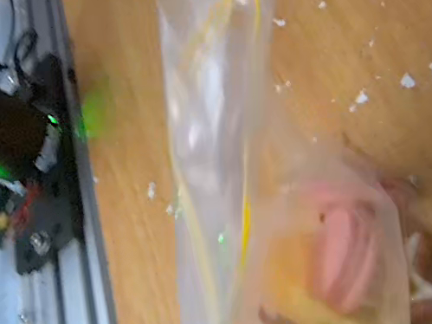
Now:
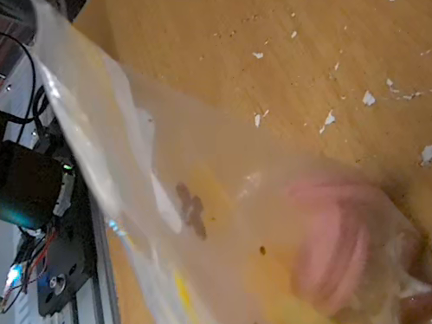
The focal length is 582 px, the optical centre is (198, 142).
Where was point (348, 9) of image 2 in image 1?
out of view
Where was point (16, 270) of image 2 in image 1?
out of view
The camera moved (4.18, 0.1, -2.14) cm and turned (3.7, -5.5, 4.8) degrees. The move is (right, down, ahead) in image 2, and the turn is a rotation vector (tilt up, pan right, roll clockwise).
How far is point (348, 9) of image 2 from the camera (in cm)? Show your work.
In image 1: out of view, so can't triangulate
Estimated depth ≈ 33.9 cm
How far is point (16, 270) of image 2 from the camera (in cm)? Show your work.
In image 1: out of view, so can't triangulate
Estimated depth ≈ 50.7 cm
